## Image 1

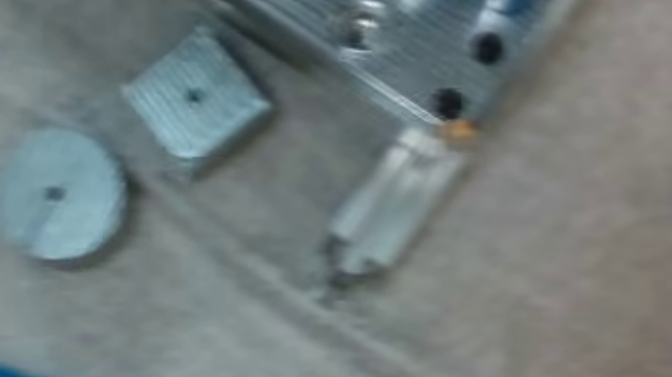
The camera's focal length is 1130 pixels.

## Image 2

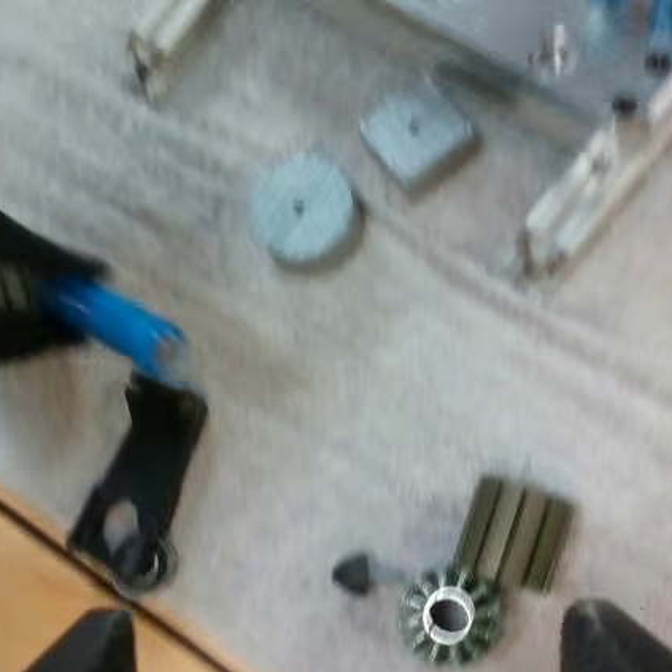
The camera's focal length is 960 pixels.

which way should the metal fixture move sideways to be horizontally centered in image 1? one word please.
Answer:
right
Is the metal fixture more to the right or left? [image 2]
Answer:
right
